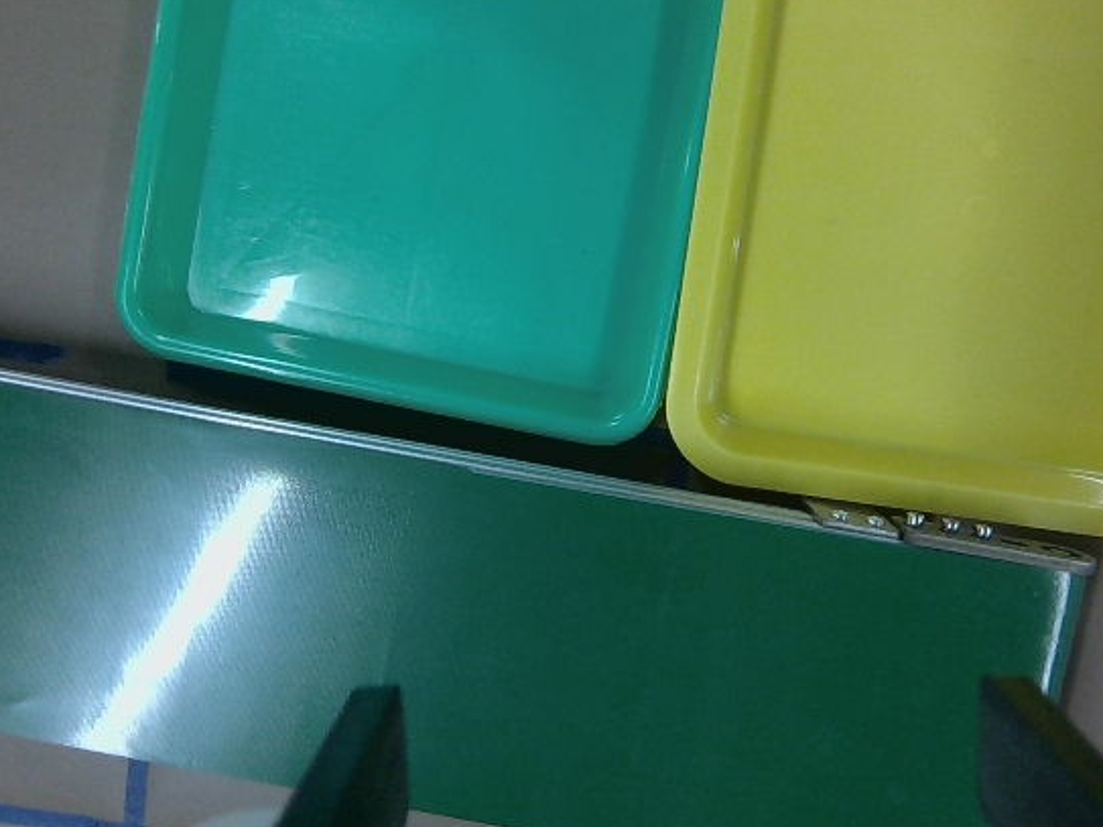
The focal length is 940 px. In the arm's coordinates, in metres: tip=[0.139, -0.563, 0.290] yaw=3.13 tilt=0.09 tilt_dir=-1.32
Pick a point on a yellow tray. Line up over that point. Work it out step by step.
Yellow tray: pixel (974, 279)
Going straight down, the gripper lands at: (660, 490)
Error right in the image: about 0.148 m
Error up in the image: about 0.087 m
Image right, in the arm's axes = (cos(yaw), sin(yaw)) = (cos(3.13), sin(3.13)) = (-1.000, 0.012)
Image up, in the arm's axes = (-sin(yaw), cos(yaw)) = (-0.012, -1.000)
Move = error right * image right + error up * image up = 0.148 * (-1.000, 0.012) + 0.087 * (-0.012, -1.000) = (-0.149, -0.085) m
Target = tip + move = (0.139, -0.563) + (-0.149, -0.085) = (-0.010, -0.648) m
Length of the move = sqrt((-0.149)^2 + (-0.085)^2) = 0.172 m
Lined up before moving (within 0.02 m)? 0.172 >= 0.02, so no
